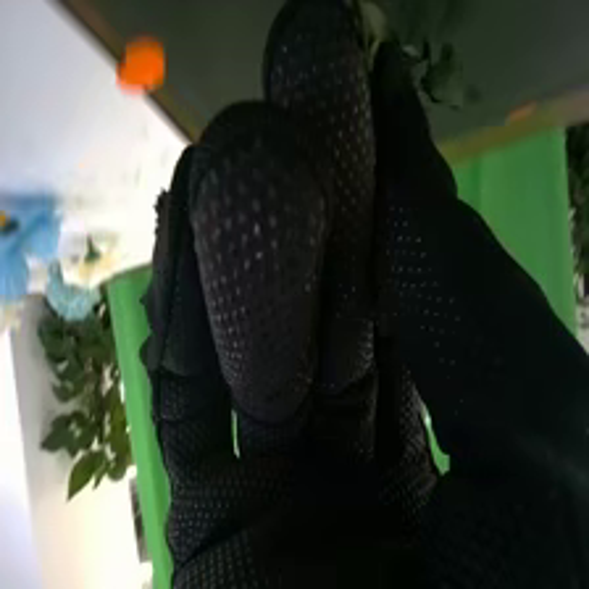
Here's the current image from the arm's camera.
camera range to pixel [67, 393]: 256 centimetres
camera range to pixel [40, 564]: 245 centimetres
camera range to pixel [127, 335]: 136 centimetres
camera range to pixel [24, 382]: 240 centimetres
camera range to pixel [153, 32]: 10 centimetres
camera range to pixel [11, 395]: 236 centimetres
